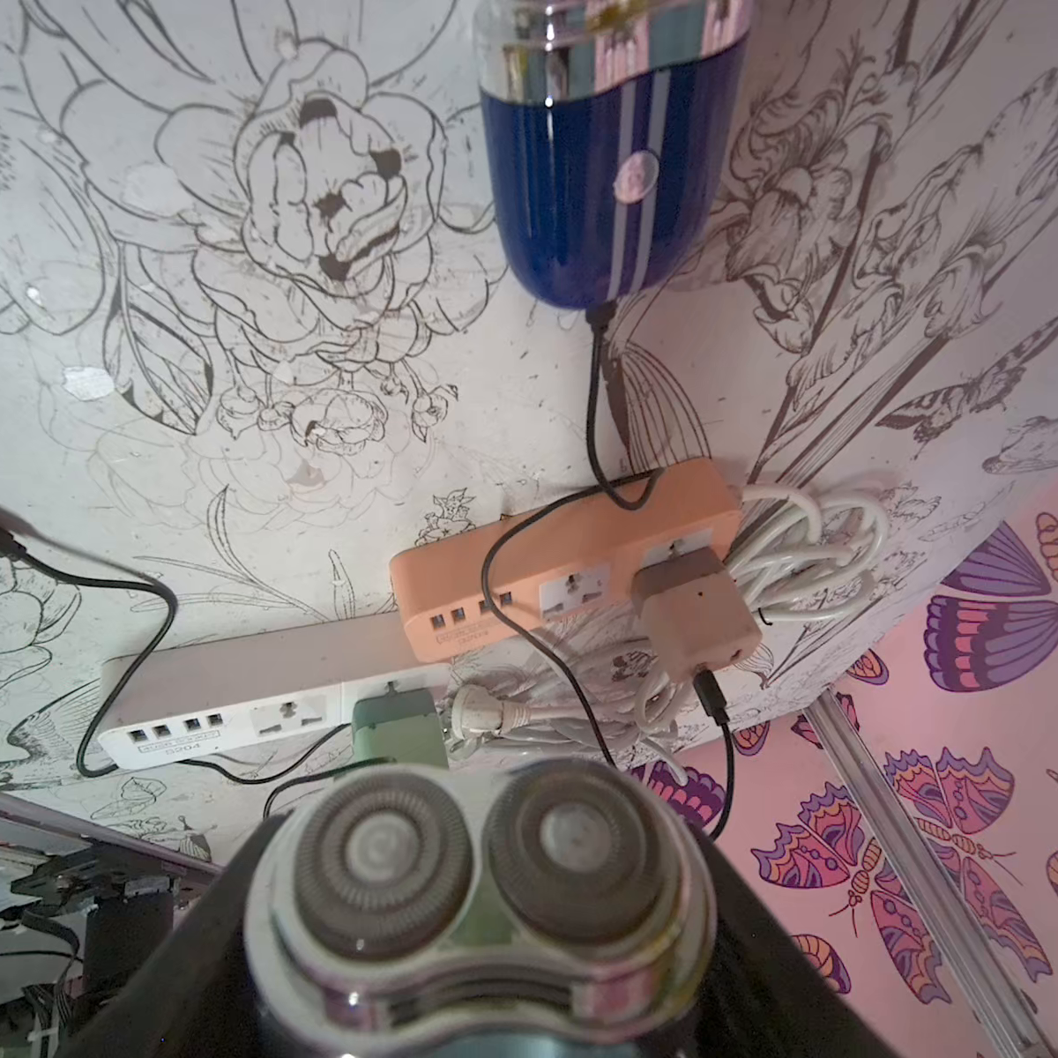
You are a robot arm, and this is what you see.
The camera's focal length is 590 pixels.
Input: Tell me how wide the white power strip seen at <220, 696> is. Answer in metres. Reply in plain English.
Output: To fit around the white power strip seen at <220, 696>, the fingers should spread 0.053 m.
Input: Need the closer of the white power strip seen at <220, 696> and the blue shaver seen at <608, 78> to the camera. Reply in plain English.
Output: Comparing the white power strip seen at <220, 696> and the blue shaver seen at <608, 78>, the smaller distance from the camera belongs to the blue shaver.
